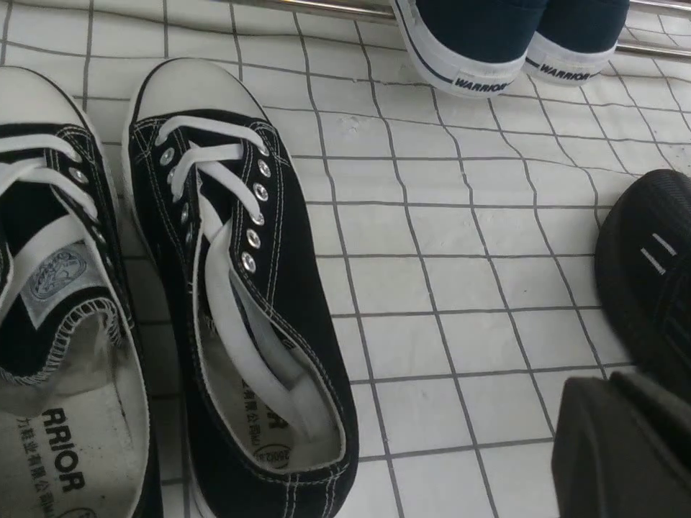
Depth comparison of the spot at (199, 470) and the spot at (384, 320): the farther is the spot at (384, 320).
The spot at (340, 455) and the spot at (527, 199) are 29.0 cm apart.
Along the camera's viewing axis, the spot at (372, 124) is 48.3 cm out.
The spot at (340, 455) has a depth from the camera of 24.8 cm.
